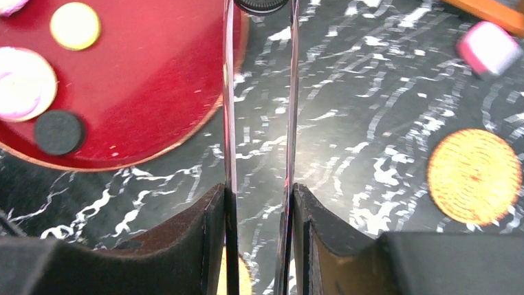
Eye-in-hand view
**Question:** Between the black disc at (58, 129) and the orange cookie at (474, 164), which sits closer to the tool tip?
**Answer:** black disc

